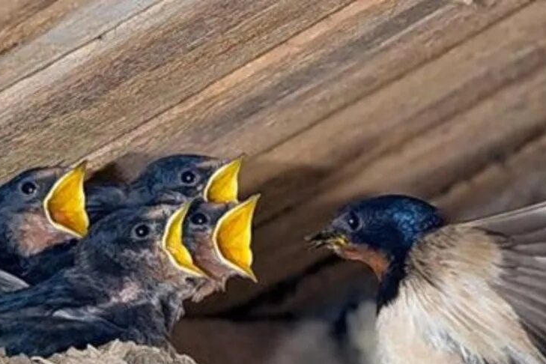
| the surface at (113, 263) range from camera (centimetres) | 88.7 |
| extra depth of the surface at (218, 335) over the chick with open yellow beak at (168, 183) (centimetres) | 22.7 |
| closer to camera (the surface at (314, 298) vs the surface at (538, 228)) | surface at (538, 228) |
